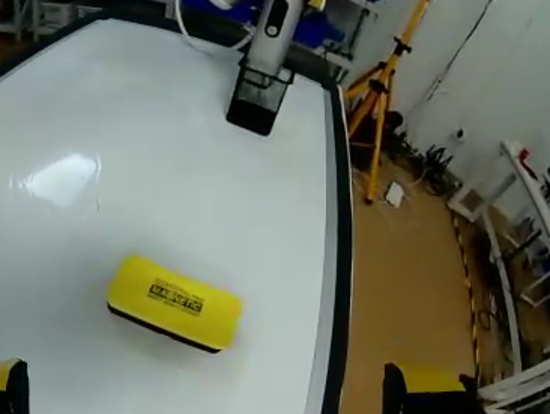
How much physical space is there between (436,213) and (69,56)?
2381mm

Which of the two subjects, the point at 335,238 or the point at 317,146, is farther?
the point at 317,146

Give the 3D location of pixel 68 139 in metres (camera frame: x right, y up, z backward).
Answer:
(-0.256, 0.092, -0.333)

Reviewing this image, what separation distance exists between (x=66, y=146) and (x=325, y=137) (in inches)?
16.28

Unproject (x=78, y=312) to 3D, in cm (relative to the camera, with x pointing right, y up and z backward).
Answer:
(-16.3, -8.9, -21.9)

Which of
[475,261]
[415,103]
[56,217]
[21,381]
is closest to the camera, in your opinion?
[21,381]

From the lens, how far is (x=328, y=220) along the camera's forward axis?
0.415m

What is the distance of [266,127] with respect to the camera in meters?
0.479

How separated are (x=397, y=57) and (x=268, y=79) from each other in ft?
5.050

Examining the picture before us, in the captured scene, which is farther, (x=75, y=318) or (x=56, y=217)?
(x=56, y=217)

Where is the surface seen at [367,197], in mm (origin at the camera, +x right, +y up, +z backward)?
(558, 59, -1852)

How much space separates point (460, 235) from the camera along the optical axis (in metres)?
2.152

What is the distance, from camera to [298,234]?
377 mm

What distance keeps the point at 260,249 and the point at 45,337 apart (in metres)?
0.232

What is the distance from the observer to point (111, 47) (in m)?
0.516

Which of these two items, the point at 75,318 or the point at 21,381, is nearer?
the point at 21,381

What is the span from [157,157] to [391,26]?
2323 mm

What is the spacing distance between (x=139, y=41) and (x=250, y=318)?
0.599m

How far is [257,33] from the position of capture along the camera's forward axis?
1.277ft

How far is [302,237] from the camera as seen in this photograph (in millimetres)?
377

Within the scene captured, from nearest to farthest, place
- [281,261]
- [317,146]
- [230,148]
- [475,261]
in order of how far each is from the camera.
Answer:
[281,261] < [230,148] < [317,146] < [475,261]

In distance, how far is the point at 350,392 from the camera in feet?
3.558

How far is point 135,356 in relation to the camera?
21.9 cm
